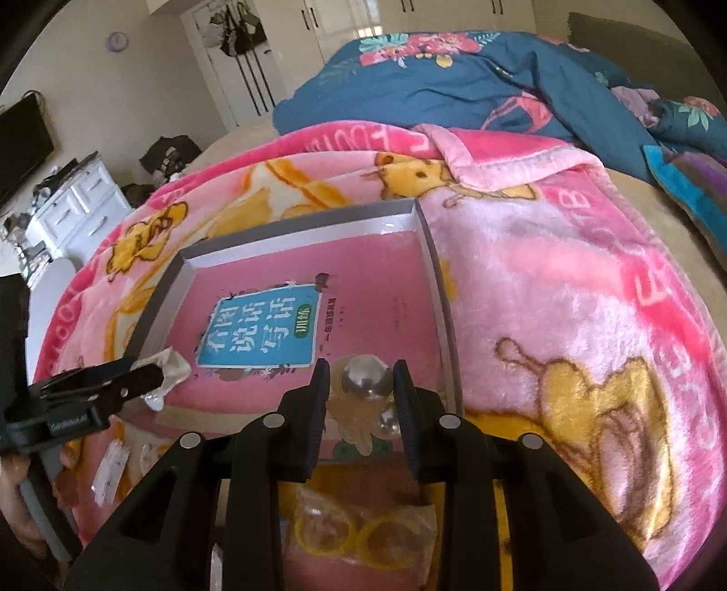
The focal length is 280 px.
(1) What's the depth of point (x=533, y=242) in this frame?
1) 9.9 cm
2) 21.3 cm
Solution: 2
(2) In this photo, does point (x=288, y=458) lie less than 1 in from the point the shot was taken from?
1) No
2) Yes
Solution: 1
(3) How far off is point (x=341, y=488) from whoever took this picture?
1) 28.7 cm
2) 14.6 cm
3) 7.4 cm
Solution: 2
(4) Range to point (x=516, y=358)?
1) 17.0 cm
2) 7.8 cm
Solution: 1
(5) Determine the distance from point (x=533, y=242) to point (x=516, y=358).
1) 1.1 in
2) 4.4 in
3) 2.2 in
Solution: 2
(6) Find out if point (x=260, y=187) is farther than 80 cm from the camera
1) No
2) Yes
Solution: 1
